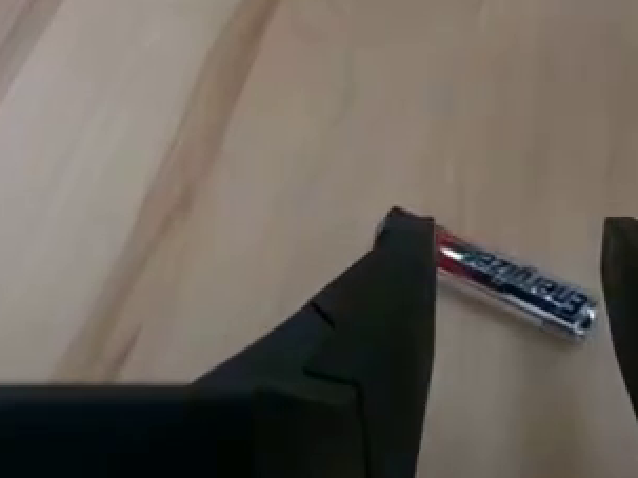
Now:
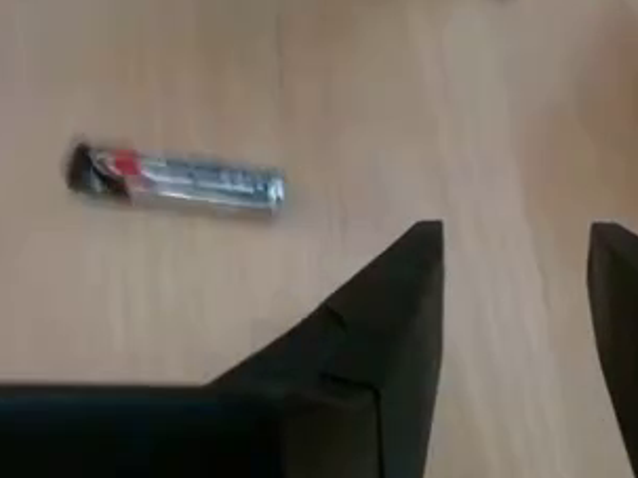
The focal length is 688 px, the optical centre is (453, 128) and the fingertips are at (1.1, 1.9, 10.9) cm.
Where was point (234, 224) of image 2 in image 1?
[534, 337]
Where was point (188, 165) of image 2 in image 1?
[494, 258]
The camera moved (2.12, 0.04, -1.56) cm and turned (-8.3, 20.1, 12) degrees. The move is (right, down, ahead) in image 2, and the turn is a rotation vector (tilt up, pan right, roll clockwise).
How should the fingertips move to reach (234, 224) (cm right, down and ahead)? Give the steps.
Same point in image 1: (534, 337)
Lens distortion: small
Without the rotation = (534, 337) rotated by (8.3, -20.1, -12) degrees = (323, 238)
Disparity in x = 323 - 234 = 89 px
Pixels from centre = 323 - 453 = -130 px
Depth = (focal length · move right - pixels from centre · move ahead) / disparity = (688 · 2.12 - (-130) · (-1.56)) / 89 = (1458.56 - 202.8) / 89 = 1255.76 / 89 = 14.1 cm
Right of the camera = (x - centre x) · depth / focal length = (234 - 453) · 14.1 / 688 = -4.5 cm
Down from the camera = (y - centre y) · depth / focal length = (224 - 128) · 14.1 / 688 = 2.0 cm
Offset = (right, down, depth) - fingertips = (-4.5, 2.0, 14.1) - (1.1, 1.9, 10.9) = (-5.6, 0.1, 3.2) cm
If I closed now, would that point be between the fingertips? no
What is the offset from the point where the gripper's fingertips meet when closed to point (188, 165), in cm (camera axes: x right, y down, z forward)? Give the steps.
Same point in image 1: (494, 258)
Lens distortion: small
Without the rotation = (494, 258) rotated by (8.3, -20.1, -12) degrees = (266, 174)
Disparity in x = 266 - 188 = 78 px
Pixels from centre = 266 - 453 = -187 px
Depth = (focal length · move right - pixels from centre · move ahead) / disparity = (688 · 2.12 - (-187) · (-1.56)) / 78 = (1458.56 - 291.72) / 78 = 1166.84 / 78 = 15.0 cm
Right of the camera = (x - centre x) · depth / focal length = (188 - 453) · 15.0 / 688 = -5.8 cm
Down from the camera = (y - centre y) · depth / focal length = (165 - 128) · 15.0 / 688 = 0.8 cm
Offset = (right, down, depth) - fingertips = (-5.8, 0.8, 15.0) - (1.1, 1.9, 10.9) = (-6.9, -1.1, 4.1) cm
If I closed now, would that point be between the fingertips? no
